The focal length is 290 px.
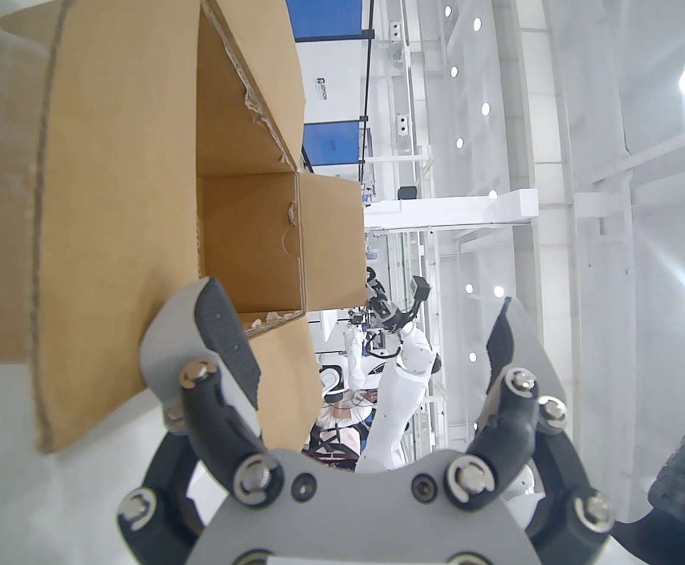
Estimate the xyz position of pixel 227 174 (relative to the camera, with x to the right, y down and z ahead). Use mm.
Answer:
(-181, -170, 461)

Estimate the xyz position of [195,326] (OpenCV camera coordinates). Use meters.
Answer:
(-0.045, 0.013, 0.090)

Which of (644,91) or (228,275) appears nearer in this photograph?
(228,275)

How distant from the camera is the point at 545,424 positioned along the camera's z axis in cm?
7.1

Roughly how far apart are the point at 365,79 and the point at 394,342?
3.246 m

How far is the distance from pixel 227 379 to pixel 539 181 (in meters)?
5.462

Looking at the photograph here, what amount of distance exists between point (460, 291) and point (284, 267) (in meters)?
6.481

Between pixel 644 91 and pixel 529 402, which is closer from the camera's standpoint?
pixel 529 402

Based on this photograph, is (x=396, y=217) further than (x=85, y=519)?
Yes

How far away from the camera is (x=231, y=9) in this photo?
208 mm

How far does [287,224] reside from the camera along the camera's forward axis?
456 mm

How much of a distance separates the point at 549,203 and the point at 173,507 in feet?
18.051

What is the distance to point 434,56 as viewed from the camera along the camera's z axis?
6009 millimetres

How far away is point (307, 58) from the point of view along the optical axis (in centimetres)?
275.0

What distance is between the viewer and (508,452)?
6.2 centimetres

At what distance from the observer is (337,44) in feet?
8.407

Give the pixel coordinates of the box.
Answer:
[153,208]

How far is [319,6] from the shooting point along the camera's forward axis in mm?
2191
